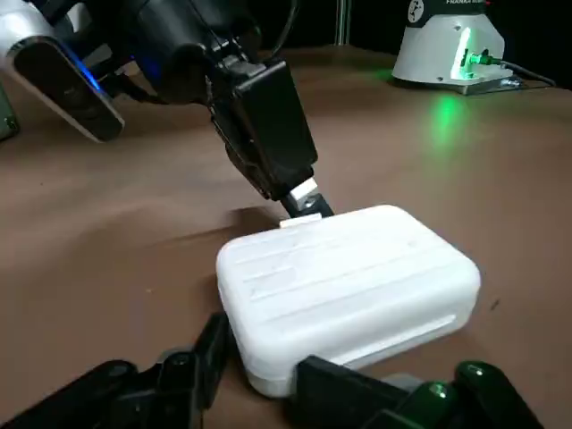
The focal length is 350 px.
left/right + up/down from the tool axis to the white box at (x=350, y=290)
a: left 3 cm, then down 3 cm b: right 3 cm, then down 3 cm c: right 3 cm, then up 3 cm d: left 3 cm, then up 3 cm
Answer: c
